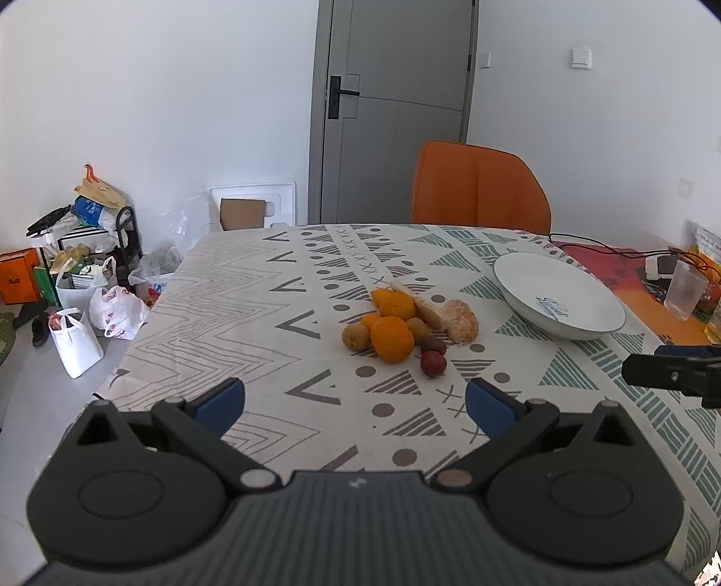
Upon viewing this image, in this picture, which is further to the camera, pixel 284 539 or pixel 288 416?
pixel 288 416

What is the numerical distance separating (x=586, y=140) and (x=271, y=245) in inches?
45.56

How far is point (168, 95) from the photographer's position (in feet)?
4.117

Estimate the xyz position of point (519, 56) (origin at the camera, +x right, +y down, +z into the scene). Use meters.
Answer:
(0.754, -1.142, 1.111)

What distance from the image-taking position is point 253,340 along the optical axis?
0.316 meters

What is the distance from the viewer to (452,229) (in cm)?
63.9

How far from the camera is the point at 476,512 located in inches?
1.90

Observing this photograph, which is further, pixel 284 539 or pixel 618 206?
pixel 618 206

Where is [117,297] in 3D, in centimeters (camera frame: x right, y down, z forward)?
(-104.0, -1.6, 118.4)

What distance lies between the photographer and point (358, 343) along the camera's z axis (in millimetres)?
311

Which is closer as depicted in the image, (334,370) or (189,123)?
(334,370)

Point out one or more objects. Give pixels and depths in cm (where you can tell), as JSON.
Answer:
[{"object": "peeled mandarin", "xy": [461, 321], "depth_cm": 35.2}, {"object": "orange chair", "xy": [480, 189], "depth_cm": 90.9}, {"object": "grey door", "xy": [392, 108], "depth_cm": 155.3}, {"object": "plastic cup", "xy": [685, 291]}, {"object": "kiwi", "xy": [355, 336], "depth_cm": 31.1}]

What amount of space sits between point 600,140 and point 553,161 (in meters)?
0.265

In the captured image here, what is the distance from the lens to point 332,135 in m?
1.571

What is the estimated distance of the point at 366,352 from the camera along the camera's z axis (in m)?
0.321

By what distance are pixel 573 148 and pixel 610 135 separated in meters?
0.195

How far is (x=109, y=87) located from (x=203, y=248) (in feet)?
5.239

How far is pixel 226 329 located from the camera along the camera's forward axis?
1.071 feet
